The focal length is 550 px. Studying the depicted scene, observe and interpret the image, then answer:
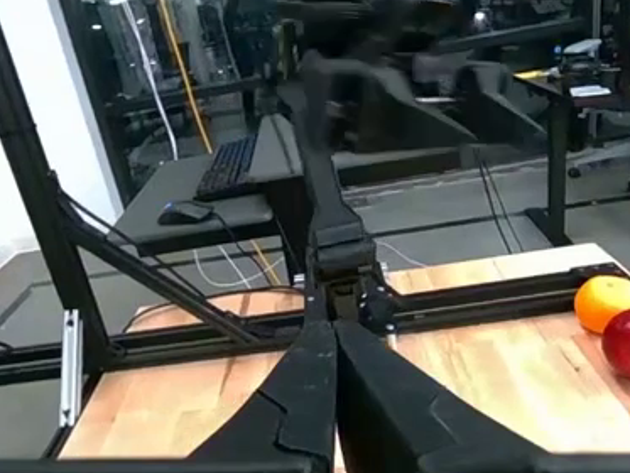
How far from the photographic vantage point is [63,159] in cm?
335.9

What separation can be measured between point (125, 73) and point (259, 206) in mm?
2912

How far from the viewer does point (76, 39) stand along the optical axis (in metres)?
3.507

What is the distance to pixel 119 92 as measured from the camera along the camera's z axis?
3.657m

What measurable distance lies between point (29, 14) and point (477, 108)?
3529mm

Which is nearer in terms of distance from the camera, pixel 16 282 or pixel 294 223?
pixel 294 223

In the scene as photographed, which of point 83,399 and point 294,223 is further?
point 294,223

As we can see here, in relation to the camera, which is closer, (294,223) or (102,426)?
(102,426)

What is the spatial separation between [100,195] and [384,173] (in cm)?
296.5

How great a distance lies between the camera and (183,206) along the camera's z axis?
3.672ft

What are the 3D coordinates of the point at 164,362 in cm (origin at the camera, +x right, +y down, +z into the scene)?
(-21.6, 18.0, 77.2)

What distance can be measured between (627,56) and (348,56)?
2047 mm

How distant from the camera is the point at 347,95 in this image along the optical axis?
47.8 cm

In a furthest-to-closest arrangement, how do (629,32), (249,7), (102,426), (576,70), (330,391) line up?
(249,7) > (576,70) > (629,32) > (102,426) > (330,391)

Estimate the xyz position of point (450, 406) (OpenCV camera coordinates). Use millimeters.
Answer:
(17, 22, 70)

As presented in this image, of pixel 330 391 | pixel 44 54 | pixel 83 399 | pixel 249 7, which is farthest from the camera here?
pixel 249 7

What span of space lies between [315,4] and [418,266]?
236.0 cm

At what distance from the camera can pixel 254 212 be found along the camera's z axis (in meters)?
1.135

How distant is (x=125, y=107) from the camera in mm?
3677

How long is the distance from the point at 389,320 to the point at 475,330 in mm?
113

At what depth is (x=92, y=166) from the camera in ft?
11.610

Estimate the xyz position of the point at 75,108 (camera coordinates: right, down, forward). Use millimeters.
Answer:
(-1532, -813, 3430)

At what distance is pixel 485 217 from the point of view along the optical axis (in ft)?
10.385
